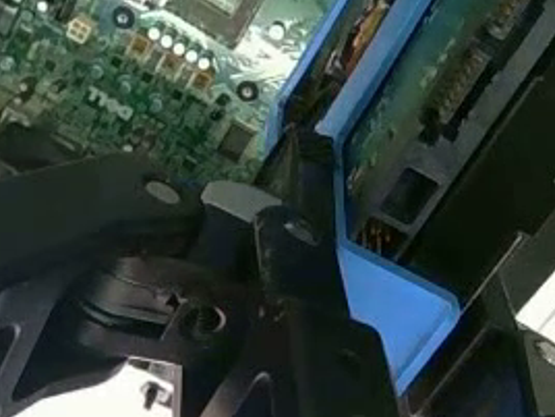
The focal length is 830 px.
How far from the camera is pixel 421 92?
0.128 m

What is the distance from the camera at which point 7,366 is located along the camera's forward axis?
93mm

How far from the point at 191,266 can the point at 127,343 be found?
0.013 m

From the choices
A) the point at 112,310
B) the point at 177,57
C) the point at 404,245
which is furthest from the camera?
the point at 177,57

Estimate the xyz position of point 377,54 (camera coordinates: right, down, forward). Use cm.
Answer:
(1.8, -2.8, 15.1)

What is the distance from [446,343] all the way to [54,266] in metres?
0.068

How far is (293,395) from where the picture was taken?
80mm

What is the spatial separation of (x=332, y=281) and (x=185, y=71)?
35.9cm

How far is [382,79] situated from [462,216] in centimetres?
3.4

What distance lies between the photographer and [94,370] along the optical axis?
0.104 metres

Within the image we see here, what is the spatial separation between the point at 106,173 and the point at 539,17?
2.49 inches

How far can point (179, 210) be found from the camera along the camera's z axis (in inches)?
4.25

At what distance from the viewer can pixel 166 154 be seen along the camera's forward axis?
18.66 inches

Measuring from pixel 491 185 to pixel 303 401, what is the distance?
2.33 inches

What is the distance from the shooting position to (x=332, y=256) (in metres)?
0.112

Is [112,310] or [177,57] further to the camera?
[177,57]

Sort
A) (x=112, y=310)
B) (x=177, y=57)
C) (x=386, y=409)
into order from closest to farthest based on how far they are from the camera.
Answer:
1. (x=386, y=409)
2. (x=112, y=310)
3. (x=177, y=57)

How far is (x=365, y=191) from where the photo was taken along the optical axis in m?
0.134

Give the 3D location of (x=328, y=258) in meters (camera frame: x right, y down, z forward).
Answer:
(0.007, 0.007, 0.111)

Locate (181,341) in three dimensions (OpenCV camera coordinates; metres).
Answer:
(-0.012, 0.017, 0.106)

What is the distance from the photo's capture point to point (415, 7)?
0.143 m

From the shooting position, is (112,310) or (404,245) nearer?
(112,310)
